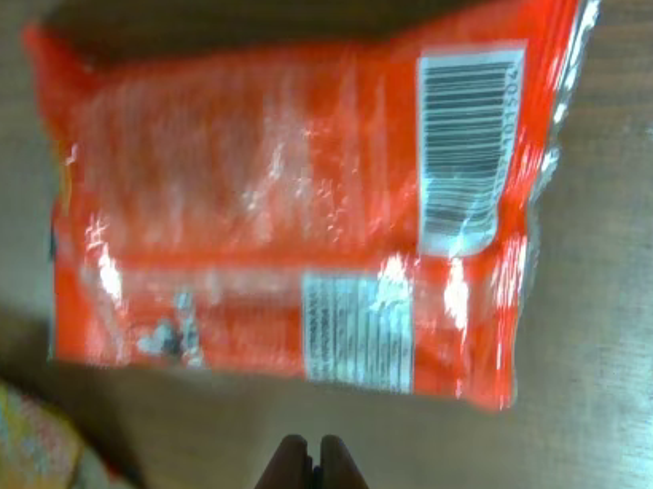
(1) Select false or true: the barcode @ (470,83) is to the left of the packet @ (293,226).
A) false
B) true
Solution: A)
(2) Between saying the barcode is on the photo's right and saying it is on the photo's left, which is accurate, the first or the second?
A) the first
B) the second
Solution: A)
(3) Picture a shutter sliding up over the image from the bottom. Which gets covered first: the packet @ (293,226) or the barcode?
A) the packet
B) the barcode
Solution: A)
